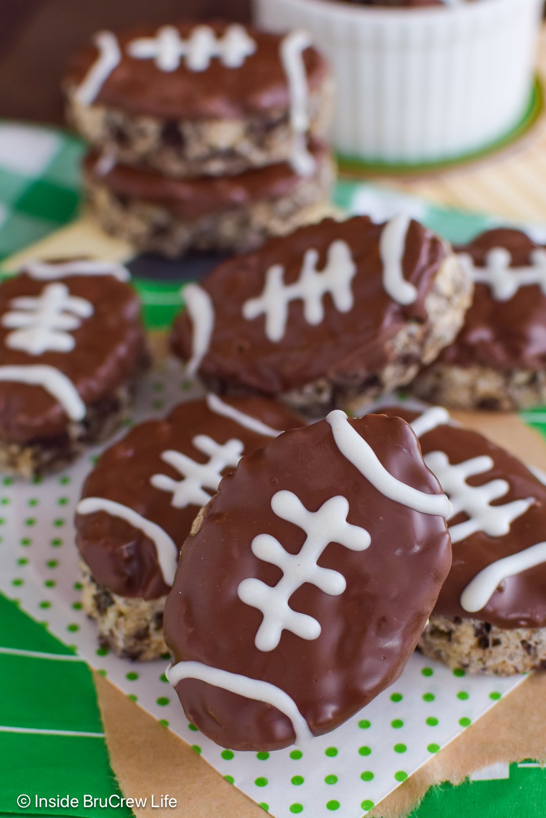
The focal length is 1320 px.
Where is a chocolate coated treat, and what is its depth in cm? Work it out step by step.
Position in the image: (307, 582)
Edge pixels: (214, 740), (400, 421)
Apparent span = √((400 − 214)² + (740 − 421)²) = 369 px
True span ≈ 7.9 cm
Distance = focal length × true span / apparent span = 1320 × 7.9 / 369 = 28.3 cm
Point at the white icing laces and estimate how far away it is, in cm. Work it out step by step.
Position in the image: (300, 565)
Edge pixels: (259, 649), (336, 496)
Apparent span = √((336 − 259)² + (649 − 496)²) = 171 px
True span ≈ 3.6 cm
Distance = focal length × true span / apparent span = 1320 × 3.6 / 171 = 27.8 cm
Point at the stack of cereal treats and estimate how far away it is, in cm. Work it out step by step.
Position in the image: (202, 135)
Edge pixels: (69, 118), (327, 147)
Apparent span = √((327 − 69)² + (147 − 118)²) = 260 px
True span ≈ 8.8 cm
Distance = focal length × true span / apparent span = 1320 × 8.8 / 260 = 44.7 cm
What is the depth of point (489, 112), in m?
0.52
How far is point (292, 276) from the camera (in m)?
0.37
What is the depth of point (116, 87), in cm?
43.8
